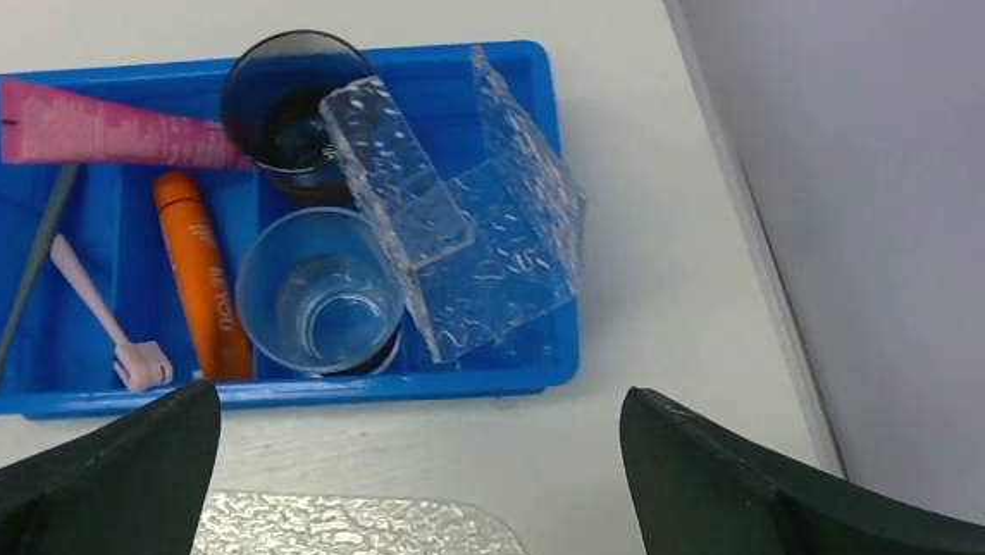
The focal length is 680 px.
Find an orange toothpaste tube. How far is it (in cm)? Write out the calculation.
Position in the image: (193, 274)
Endpoints: (177, 285), (222, 272)
Span in the image = √((222 − 177)² + (285 − 272)²) = 47 px
Real span ≈ 2.8 cm
Depth = focal length × real span / span in the image = 680 × 2.8 / 47 = 40.5 cm
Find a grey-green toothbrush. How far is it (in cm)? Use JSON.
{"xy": [30, 274], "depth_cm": 41.8}
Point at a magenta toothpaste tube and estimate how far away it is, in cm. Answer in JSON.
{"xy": [107, 128], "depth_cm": 37.9}
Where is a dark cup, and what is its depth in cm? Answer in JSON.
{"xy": [297, 102], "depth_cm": 39.4}
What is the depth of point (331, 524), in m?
0.41
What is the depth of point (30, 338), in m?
0.43
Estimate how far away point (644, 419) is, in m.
0.13
